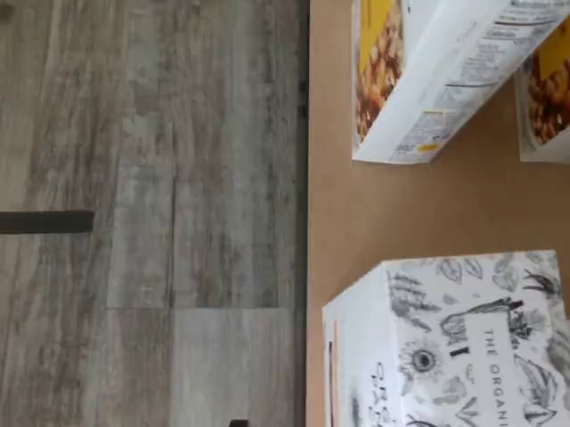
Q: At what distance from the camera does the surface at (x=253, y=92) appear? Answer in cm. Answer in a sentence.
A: Measured from the camera, the surface at (x=253, y=92) is 48.6 cm away.
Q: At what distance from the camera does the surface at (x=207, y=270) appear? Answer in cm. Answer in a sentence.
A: Measured from the camera, the surface at (x=207, y=270) is 44.1 cm away.
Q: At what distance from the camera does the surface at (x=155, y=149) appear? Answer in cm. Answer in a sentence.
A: Measured from the camera, the surface at (x=155, y=149) is 46.4 cm away.
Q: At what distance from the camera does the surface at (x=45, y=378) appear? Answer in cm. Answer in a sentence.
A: Measured from the camera, the surface at (x=45, y=378) is 41.0 cm away.
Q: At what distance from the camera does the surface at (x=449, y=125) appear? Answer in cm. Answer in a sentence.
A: Measured from the camera, the surface at (x=449, y=125) is 33.1 cm away.
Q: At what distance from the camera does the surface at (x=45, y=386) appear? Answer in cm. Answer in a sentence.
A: Measured from the camera, the surface at (x=45, y=386) is 40.8 cm away.
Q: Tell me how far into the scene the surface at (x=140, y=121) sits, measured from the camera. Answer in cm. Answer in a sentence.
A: From where the picture was taken, the surface at (x=140, y=121) is about 47.0 cm away.
